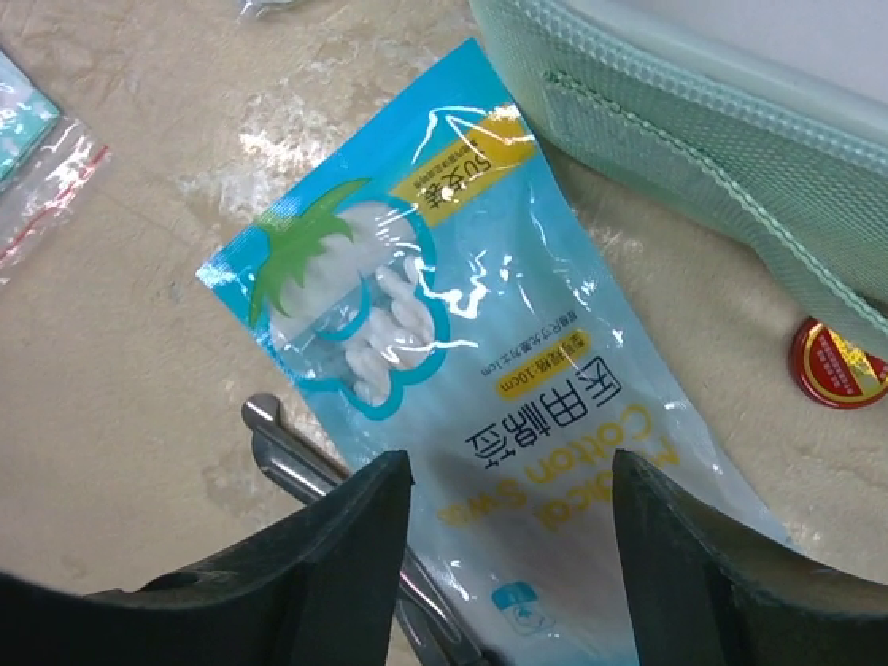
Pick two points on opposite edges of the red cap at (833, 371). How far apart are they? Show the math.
Actual size ~ 2.4 cm
Endpoints: (791, 346), (880, 398)
Size in pixels = sqrt((880 - 791)**2 + (398 - 346)**2) = 103 px
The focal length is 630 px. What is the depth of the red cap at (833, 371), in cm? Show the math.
Distance from the camera = focal length * actual size / size in pixels = 630 * 2.4 / 103 = 14.7 cm
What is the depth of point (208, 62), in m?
0.170
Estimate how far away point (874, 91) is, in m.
0.147
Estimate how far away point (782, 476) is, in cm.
16.5
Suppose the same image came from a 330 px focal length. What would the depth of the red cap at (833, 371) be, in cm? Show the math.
Distance from the camera = focal length * actual size / size in pixels = 330 * 2.4 / 103 = 7.7 cm
